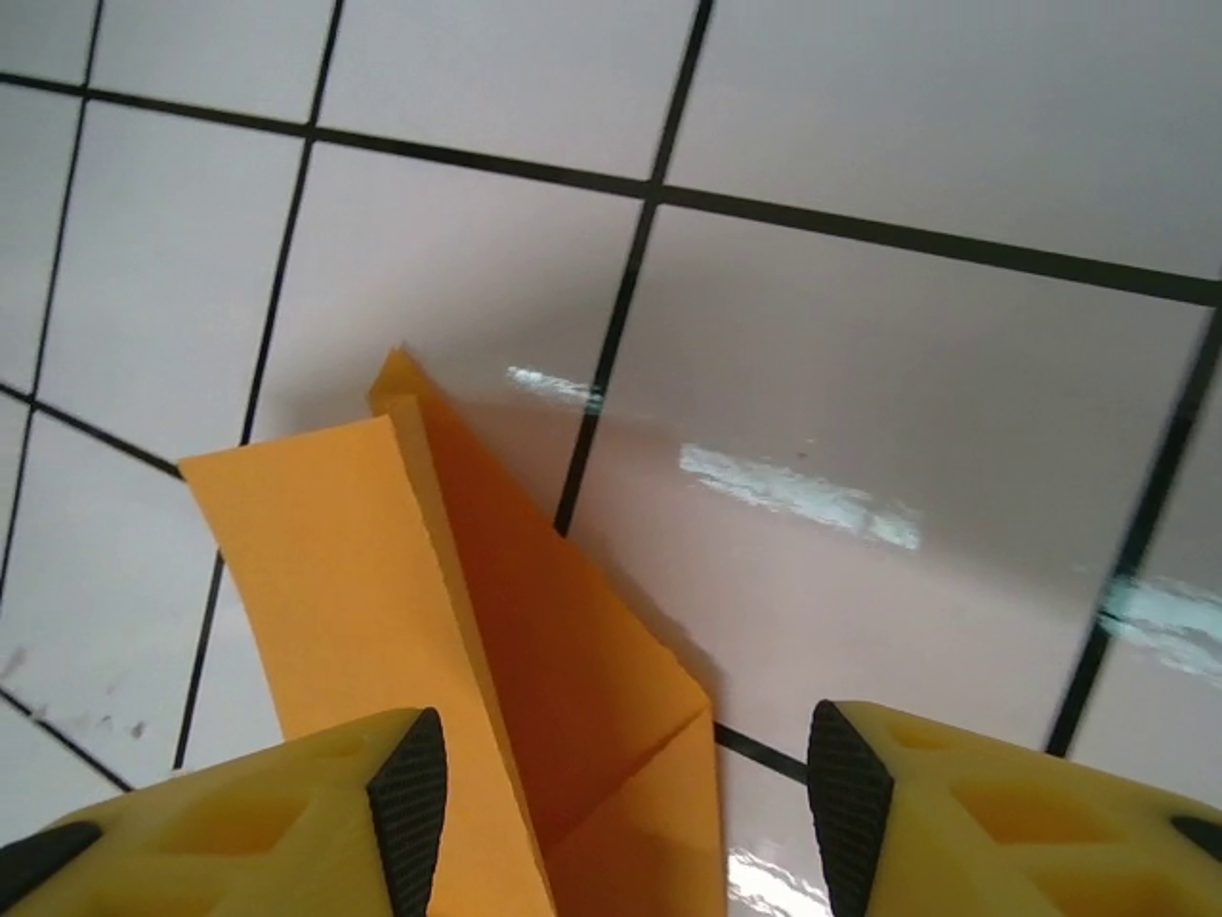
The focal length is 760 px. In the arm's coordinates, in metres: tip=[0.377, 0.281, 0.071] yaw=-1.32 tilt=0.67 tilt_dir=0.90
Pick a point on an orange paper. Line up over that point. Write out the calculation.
Orange paper: pixel (579, 726)
Where the gripper would land: (756, 655)
Offset right in the image ≈ -0.038 m
Offset up in the image ≈ -0.017 m
Image right, in the arm's axes = (cos(yaw), sin(yaw)) = (cos(-1.32), sin(-1.32)) = (0.248, -0.969)
Image up, in the arm's axes = (-sin(yaw), cos(yaw)) = (0.969, 0.248)
Move = offset right × image right + offset up × image up = -0.038 × (0.248, -0.969) + (-0.017) × (0.969, 0.248) = (-0.026, 0.033) m
Target = tip + move = (0.377, 0.281) + (-0.026, 0.033) = (0.351, 0.314) m
Distance to move = √((-0.026)² + 0.033²) = 0.042 m
Lined up already (within 0.02 m)? 0.042 ≥ 0.02, so no
